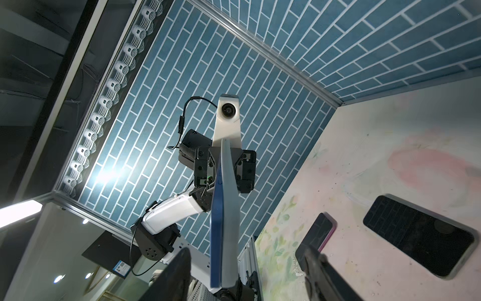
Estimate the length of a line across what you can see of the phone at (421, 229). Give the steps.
Actual size ~ 7.7 cm
Edges: (406, 254), (432, 212)
Apparent size = sqrt((432 - 406)**2 + (254 - 212)**2) = 49 px
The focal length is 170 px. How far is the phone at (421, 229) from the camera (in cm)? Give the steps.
Distance = focal length * actual size / apparent size = 170 * 7.7 / 49 = 26.7 cm
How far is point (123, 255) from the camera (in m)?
0.87
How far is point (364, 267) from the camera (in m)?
0.33
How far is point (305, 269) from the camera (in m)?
0.09
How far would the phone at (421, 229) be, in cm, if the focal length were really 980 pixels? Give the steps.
Distance = focal length * actual size / apparent size = 980 * 7.7 / 49 = 154.0 cm
